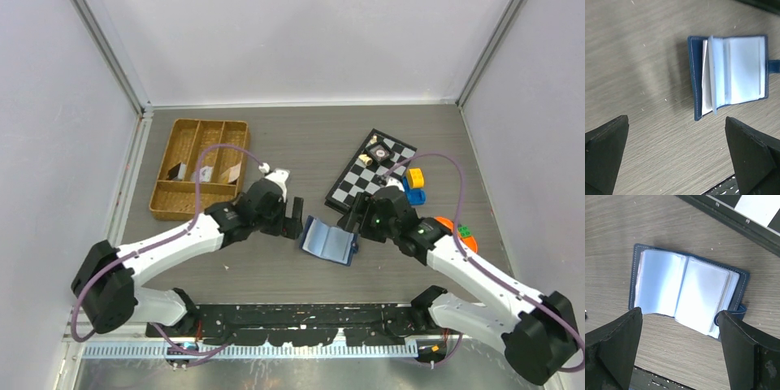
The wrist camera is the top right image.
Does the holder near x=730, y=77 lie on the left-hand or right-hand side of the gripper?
Right, that's it.
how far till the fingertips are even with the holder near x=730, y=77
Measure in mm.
About 108mm, forward only.
